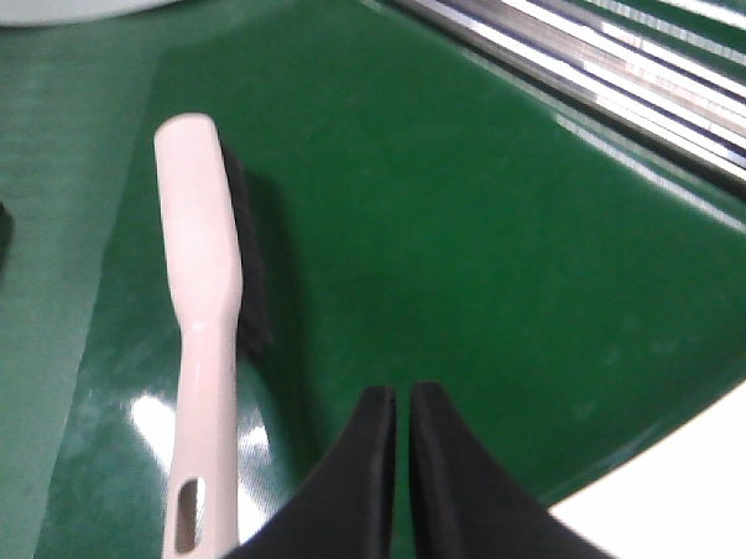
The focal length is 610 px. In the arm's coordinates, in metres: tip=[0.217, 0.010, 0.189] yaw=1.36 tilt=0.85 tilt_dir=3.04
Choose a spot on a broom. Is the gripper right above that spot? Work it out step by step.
Broom: pixel (199, 285)
Where the gripper would land: (397, 429)
Error right in the picture ≈ -0.105 m
Error up in the picture ≈ 0.097 m
Picture right, in the arm's axes = (cos(yaw), sin(yaw)) = (cos(1.36), sin(1.36)) = (0.209, 0.978)
Picture up, in the arm's axes = (-sin(yaw), cos(yaw)) = (-0.978, 0.209)
Move = error right × picture right + error up × picture up = -0.105 × (0.209, 0.978) + 0.097 × (-0.978, 0.209) = (-0.117, -0.082) m
Target = tip + move = (0.217, 0.010) + (-0.117, -0.082) = (0.100, -0.072) m
Distance to move = √((-0.117)² + (-0.082)²) = 0.143 m
Lined up (within 0.02 m)? 0.143 ≥ 0.02, so no
